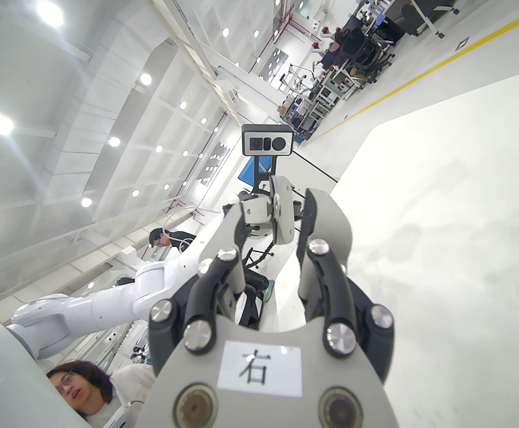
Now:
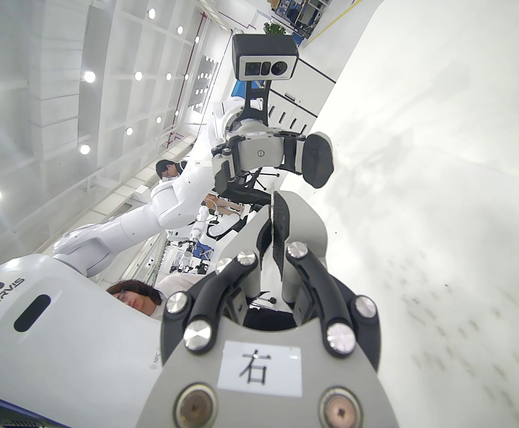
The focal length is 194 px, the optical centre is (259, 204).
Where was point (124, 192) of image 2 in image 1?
[109, 251]
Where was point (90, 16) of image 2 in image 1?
[130, 96]
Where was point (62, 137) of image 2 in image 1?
[69, 187]
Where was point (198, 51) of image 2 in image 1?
[215, 138]
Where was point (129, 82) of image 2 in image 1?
[149, 152]
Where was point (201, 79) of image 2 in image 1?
[213, 159]
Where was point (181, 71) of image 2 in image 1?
[197, 150]
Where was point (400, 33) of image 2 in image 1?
[400, 154]
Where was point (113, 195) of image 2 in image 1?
[97, 252]
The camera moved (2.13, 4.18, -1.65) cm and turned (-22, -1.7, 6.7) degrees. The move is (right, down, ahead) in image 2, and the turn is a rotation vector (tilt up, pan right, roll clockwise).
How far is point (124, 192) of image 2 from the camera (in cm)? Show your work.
Same point in image 1: (109, 251)
Lens distortion: too large to triangulate
Depth by eye ≈ 466.0 cm
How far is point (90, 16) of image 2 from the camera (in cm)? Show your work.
Same point in image 1: (130, 96)
Lens distortion: too large to triangulate
Depth by eye ≈ 235.8 cm
